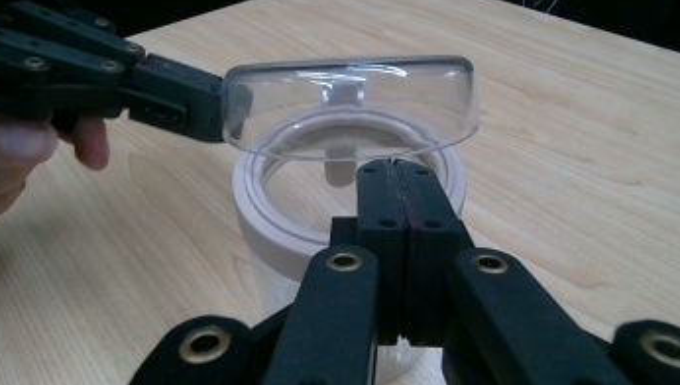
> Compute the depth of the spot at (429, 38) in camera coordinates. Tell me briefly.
Looking through the camera, the spot at (429, 38) is about 0.435 m away.
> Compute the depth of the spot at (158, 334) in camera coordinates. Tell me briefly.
Looking through the camera, the spot at (158, 334) is about 0.204 m away.
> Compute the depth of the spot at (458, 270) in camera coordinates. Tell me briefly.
Looking through the camera, the spot at (458, 270) is about 0.071 m away.
